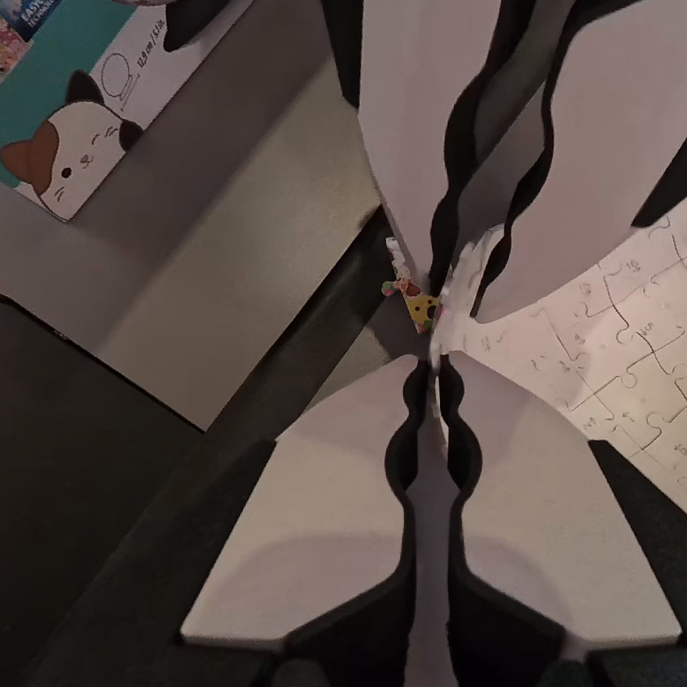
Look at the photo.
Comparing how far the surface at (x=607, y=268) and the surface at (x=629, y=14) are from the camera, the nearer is the surface at (x=629, y=14).
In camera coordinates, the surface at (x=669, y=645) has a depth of 5.2 centimetres.
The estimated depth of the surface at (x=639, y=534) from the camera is 6.7 centimetres.
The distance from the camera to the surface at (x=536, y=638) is 5.7 centimetres.
